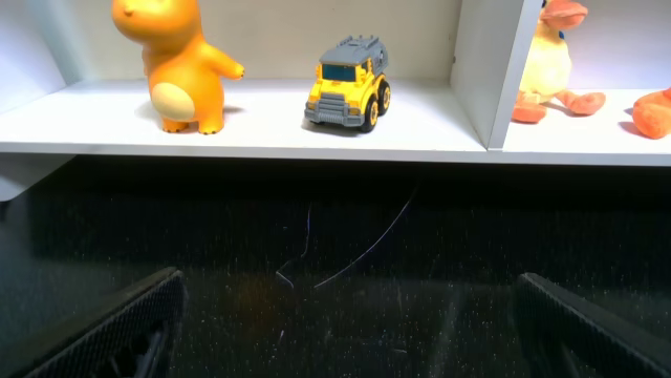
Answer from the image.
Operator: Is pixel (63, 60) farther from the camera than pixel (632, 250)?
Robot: Yes
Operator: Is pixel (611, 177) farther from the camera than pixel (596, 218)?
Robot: Yes
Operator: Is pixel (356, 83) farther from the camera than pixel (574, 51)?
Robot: No
